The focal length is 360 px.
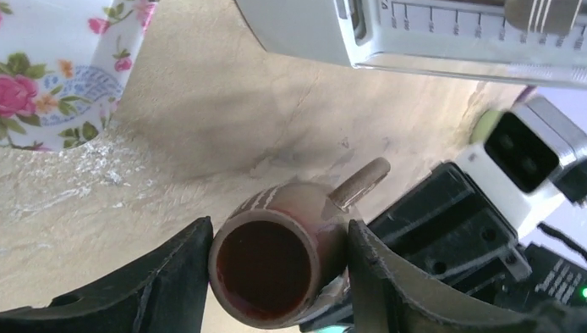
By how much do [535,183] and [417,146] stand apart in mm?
231

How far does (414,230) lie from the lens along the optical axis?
210mm

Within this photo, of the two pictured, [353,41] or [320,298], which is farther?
[353,41]

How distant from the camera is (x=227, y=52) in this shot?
200mm

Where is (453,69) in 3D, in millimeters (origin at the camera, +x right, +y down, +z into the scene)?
(67, -40, 149)

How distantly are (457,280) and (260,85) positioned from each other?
0.544 feet

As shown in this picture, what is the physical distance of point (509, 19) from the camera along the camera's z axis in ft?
0.384

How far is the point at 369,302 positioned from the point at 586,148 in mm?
161

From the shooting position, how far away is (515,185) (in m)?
0.205

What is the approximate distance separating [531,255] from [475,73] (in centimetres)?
17.2

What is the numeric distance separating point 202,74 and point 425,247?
157 millimetres

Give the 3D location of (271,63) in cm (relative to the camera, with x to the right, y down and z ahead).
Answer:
(-1.4, -6.3, 22.4)

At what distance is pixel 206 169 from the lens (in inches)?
9.05

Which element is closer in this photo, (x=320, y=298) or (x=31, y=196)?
(x=320, y=298)

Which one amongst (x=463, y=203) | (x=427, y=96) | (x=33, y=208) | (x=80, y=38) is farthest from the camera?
(x=427, y=96)

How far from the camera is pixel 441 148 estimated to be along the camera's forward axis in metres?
0.478

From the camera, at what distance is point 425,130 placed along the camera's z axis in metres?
0.418

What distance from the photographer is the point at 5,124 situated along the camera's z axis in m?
0.139

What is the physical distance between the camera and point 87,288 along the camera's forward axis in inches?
3.17

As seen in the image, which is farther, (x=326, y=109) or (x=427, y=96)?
(x=427, y=96)

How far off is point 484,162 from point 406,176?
22.8 centimetres

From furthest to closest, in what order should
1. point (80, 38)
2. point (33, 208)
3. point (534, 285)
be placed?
1. point (534, 285)
2. point (33, 208)
3. point (80, 38)

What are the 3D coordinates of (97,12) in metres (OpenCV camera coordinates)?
(-0.080, -0.063, 0.148)
